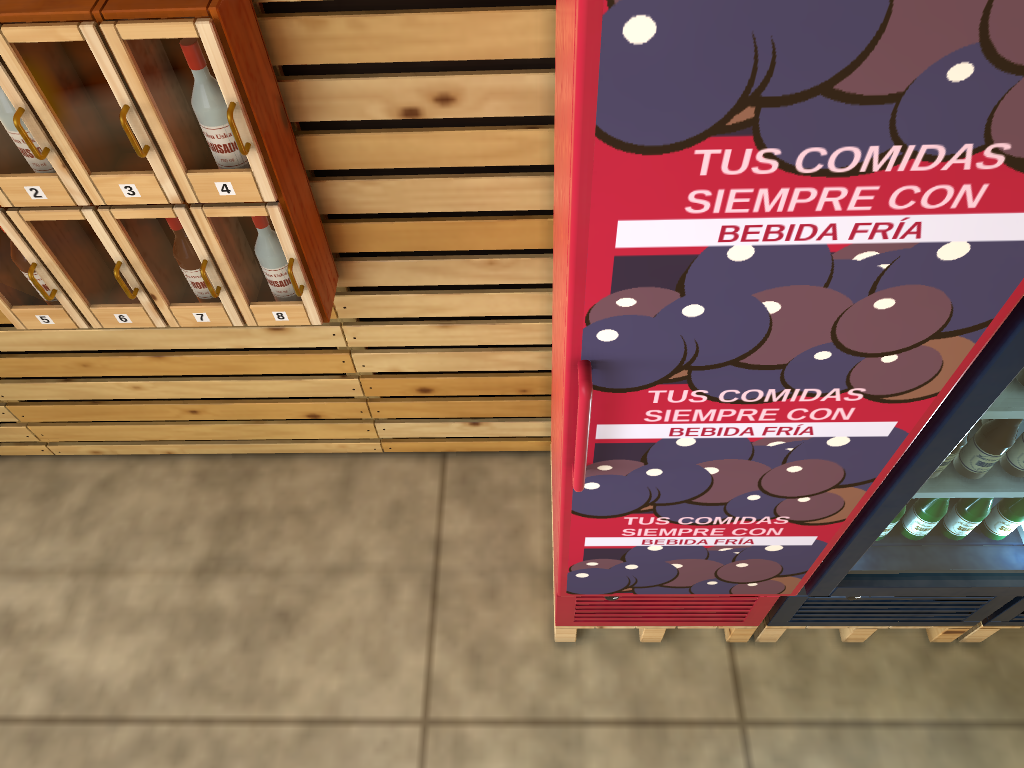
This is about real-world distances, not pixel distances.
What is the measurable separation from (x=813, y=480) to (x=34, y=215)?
4.985ft

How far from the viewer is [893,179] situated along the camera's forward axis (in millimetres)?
752

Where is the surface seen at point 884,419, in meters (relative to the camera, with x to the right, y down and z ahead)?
(0.546, 0.052, 1.105)

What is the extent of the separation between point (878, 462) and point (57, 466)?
2.50m

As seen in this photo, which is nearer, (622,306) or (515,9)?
(622,306)

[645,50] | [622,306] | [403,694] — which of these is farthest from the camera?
[403,694]

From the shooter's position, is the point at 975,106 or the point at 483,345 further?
the point at 483,345

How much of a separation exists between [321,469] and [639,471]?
59.52 inches

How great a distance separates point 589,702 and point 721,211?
5.333 feet

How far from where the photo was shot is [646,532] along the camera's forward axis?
1430mm

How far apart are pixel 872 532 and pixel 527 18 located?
1126 mm

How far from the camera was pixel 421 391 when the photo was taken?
2220 mm

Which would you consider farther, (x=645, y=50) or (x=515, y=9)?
(x=515, y=9)

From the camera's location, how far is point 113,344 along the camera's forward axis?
2.05 metres

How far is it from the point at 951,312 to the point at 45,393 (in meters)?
2.35

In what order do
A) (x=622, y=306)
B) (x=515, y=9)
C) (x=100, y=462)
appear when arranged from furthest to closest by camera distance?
(x=100, y=462) > (x=515, y=9) > (x=622, y=306)

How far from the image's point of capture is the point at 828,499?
1313 millimetres

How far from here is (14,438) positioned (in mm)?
2462

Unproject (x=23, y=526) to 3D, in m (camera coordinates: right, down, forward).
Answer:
(-1.558, 0.454, 2.407)

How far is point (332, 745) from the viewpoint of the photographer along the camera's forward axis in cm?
199.8

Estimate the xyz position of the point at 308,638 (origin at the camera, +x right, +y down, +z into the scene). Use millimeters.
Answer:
(-584, 730, 2166)

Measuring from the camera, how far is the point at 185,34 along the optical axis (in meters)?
1.16

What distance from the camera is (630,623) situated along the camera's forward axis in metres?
2.00
